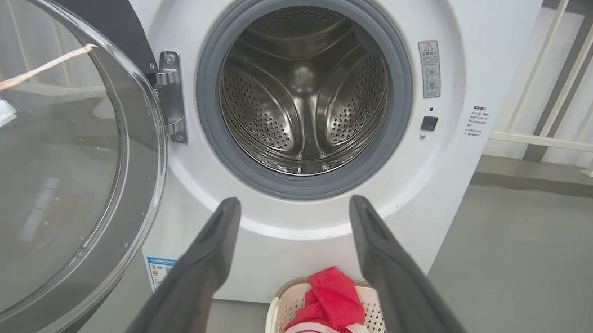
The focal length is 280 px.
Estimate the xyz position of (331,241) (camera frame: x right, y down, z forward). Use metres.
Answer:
(0.070, 0.148, 0.532)

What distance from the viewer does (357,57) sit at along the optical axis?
73.6 cm

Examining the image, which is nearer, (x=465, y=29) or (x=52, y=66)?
(x=52, y=66)

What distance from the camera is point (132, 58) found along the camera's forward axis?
0.337 metres

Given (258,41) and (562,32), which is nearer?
(258,41)

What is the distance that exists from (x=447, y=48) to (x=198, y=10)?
35.9cm

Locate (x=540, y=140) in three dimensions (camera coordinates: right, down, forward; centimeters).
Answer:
(132.6, -14.0, 146.0)

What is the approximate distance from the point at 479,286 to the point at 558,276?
314 millimetres

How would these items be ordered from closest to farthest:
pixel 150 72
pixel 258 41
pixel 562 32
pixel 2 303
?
1. pixel 2 303
2. pixel 150 72
3. pixel 258 41
4. pixel 562 32

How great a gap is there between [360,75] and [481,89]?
38.7cm

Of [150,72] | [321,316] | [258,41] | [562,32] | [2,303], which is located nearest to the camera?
[2,303]

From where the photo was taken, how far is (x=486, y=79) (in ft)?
1.319

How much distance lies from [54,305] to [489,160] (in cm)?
183.3

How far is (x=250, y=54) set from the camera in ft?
2.481

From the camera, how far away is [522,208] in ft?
3.971

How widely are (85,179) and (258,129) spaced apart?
1.890 feet

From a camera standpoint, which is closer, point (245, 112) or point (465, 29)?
point (465, 29)

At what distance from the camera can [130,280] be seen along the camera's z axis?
2.182 ft

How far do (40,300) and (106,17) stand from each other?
297 millimetres

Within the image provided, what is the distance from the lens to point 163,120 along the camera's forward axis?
284 millimetres

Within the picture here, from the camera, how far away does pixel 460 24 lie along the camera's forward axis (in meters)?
0.374

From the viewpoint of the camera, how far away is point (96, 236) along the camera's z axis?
31.4 cm

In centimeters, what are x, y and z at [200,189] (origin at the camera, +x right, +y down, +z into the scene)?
(-17.7, 4.4, 50.7)
